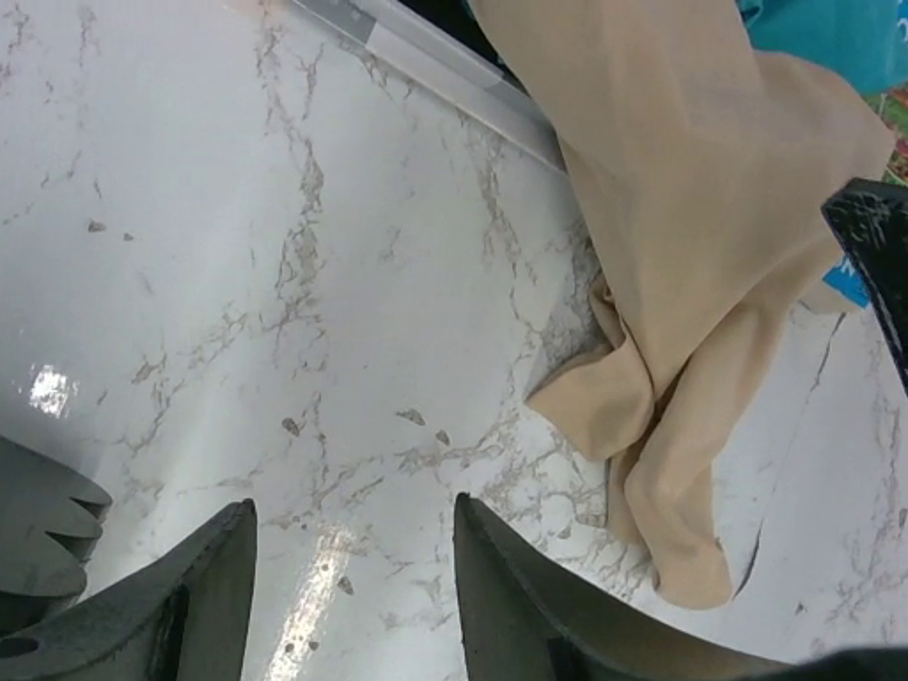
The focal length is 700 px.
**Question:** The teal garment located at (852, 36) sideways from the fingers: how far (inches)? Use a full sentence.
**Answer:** In the left-right direction, the teal garment is displaced from the claw by 9.7 inches right.

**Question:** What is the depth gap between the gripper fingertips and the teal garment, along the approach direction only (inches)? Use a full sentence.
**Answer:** The along-axis distance from the fingertips to the teal garment works out to 11.2 inches.

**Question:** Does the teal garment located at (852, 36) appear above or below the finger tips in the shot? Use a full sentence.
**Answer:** In the shot, the teal garment located at (852, 36) is above the finger tips.

